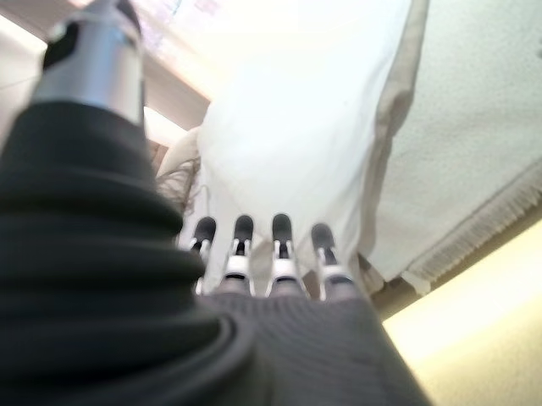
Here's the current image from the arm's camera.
From this vantage point, how far off is point (152, 119) in cm? Leave out the unit.
Answer: 302.1
Of point (510, 233) and point (288, 66), which sits deeper in the scene?
Answer: point (288, 66)
Where along the depth axis is point (479, 144), counting from the camera in cm? Leave out the unit.
Answer: 45.7
Could you estimate how far point (211, 203) is from the camera in cm? Leave out the unit.
Answer: 112.1
Need depth of point (356, 71) from the camera. Measure in cm. Leave out the unit.
Answer: 57.2
Looking at this photo, what's the depth of point (374, 60) in cm? Leave out the unit.
Answer: 54.7
